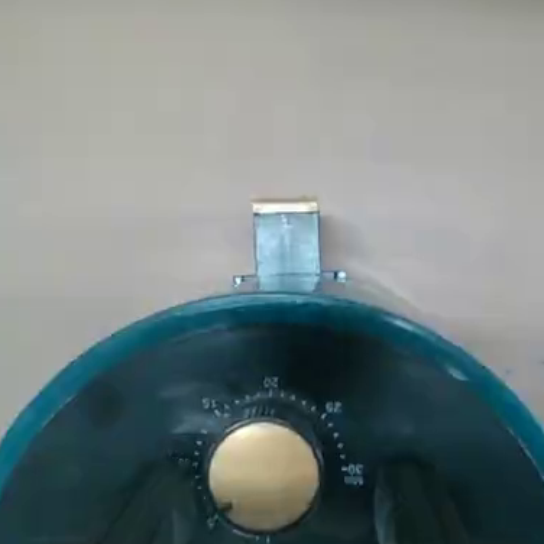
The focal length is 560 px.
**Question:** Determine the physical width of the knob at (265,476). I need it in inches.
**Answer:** 1.2 in.

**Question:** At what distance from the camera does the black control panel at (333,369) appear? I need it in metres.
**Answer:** 0.173 m.

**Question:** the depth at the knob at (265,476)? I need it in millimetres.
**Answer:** 155 mm.

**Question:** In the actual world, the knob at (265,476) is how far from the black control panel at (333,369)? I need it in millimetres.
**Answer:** 38 mm.

